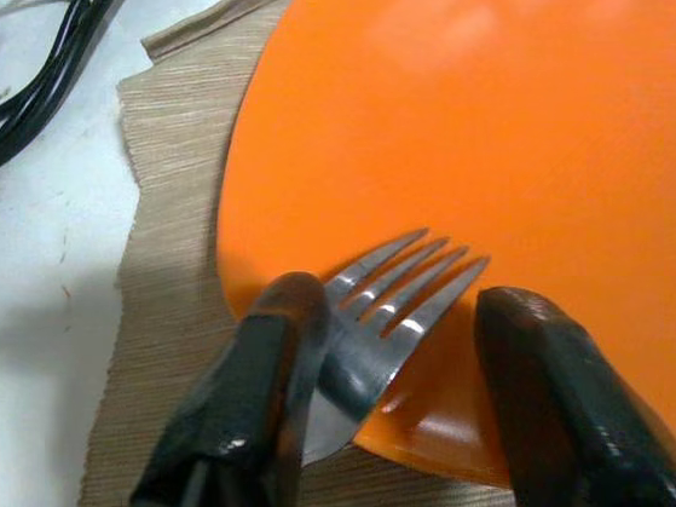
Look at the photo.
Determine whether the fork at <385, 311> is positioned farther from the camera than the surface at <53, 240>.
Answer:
no
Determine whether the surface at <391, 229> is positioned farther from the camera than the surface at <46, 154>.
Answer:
no
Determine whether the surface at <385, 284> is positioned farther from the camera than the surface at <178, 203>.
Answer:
no
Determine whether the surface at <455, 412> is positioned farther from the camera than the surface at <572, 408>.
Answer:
yes
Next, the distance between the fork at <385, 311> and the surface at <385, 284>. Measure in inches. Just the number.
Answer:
0.3
